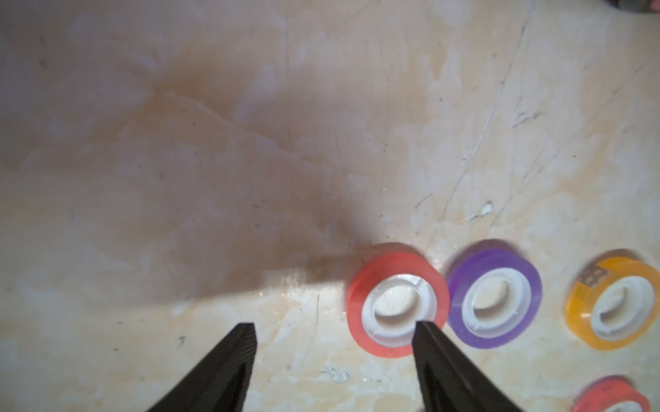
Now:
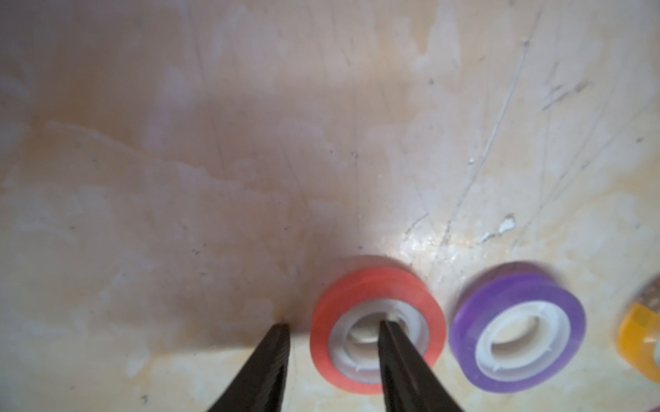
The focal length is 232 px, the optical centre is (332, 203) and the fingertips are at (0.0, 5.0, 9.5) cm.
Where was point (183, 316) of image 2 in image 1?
[233, 262]
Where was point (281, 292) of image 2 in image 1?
[315, 247]
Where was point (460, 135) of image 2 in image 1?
[458, 138]
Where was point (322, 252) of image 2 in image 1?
[352, 216]
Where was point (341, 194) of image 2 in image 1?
[371, 171]
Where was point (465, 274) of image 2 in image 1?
[456, 245]
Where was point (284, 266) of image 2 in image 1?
[322, 225]
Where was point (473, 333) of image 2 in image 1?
[460, 293]
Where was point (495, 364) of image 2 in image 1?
[477, 323]
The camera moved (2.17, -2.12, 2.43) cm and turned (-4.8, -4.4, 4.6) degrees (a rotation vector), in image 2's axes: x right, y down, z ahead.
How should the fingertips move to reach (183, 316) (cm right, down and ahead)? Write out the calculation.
In image 1: (233, 262)
Lens distortion: small
Without the rotation = (233, 262) rotated by (4.8, 4.4, -4.6) degrees = (259, 247)
Shift in x = 259 - 183 = 76 px
Pixels from centre = 259 - 332 = -73 px
Depth = (focal length * move right - pixels from centre * move ahead) / shift = (232 * 2.17 - (-73) * 2.43) / 76 = (503.44 - (-177.39)) / 76 = 680.83 / 76 = 9.0 cm
Right of the camera ~ -5.8 cm
Down from the camera ~ 4.1 cm
Offset = (right, down, depth) - fingertips = (-5.8, 4.1, 9.0) - (0.0, 5.0, 9.5) = (-5.8, -0.9, -0.5) cm
Would the fingertips close on that exact spot? no
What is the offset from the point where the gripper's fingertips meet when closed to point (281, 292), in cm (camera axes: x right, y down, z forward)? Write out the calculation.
In image 1: (315, 247)
Lens distortion: small
Without the rotation = (315, 247) rotated by (4.8, 4.4, -4.6) degrees = (336, 228)
Shift in y = 228 - 292 = -64 px
Pixels from centre = 228 - 203 = 25 px
Depth = (focal length * move down - pixels from centre * move ahead) / shift = (232 * (-2.12) - 25 * 2.43) / (-64) = (-491.84 - 60.75) / (-64) = -552.59 / (-64) = 8.6 cm
Right of the camera ~ -1.9 cm
Down from the camera ~ 3.1 cm
Offset = (right, down, depth) - fingertips = (-1.9, 3.1, 8.6) - (0.0, 5.0, 9.5) = (-1.9, -1.9, -0.9) cm
Would the fingertips close on that exact spot? no
